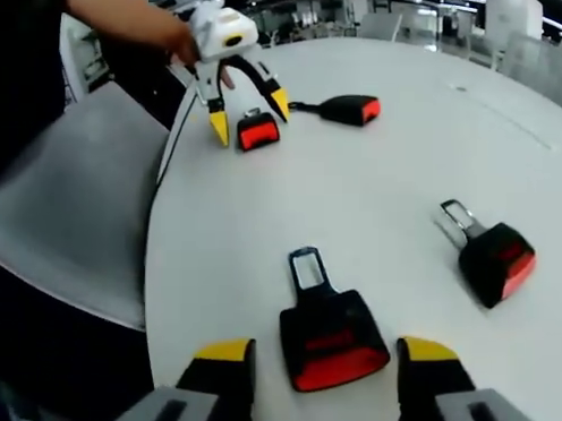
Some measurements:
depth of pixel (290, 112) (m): 0.360
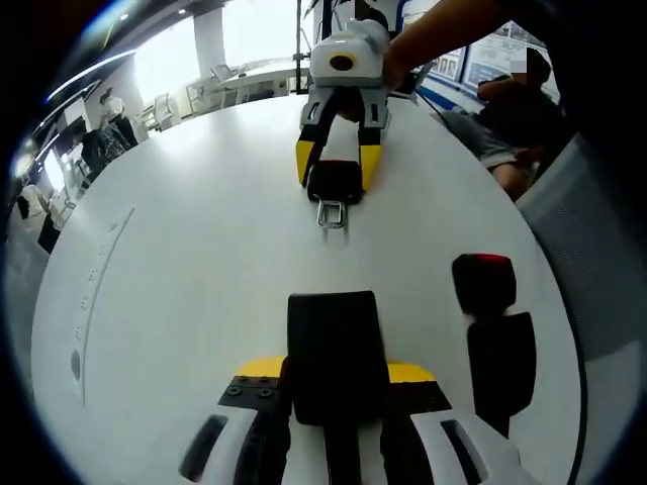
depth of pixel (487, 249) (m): 0.174
